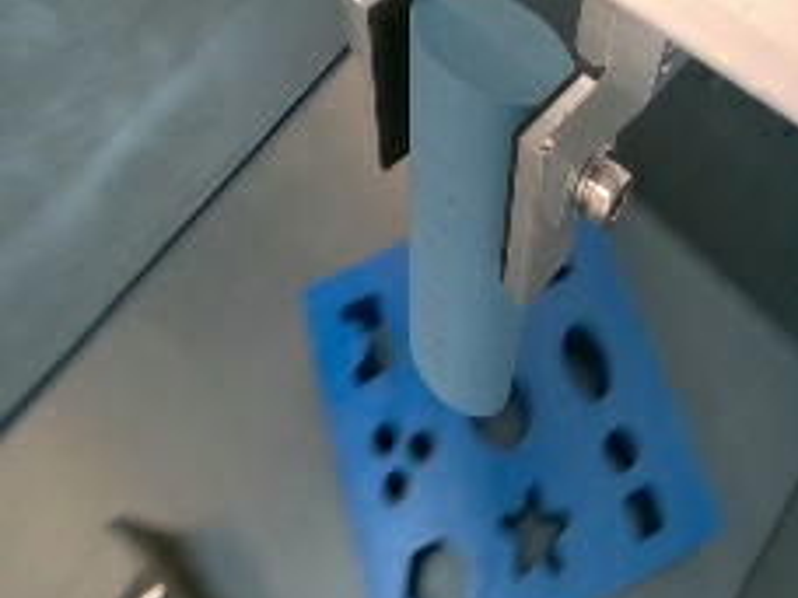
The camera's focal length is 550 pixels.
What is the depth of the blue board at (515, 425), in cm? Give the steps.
Real size ≈ 22.6 cm
Edge pixels: (346, 497), (656, 366)
Apparent size = sqrt((656 - 346)^2 + (497 - 366)^2) = 337 px
Depth = focal length * real size / apparent size = 550 * 22.6 / 337 = 36.9 cm
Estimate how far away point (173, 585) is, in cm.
36.7
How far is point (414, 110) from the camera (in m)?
0.133
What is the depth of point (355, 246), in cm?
49.0
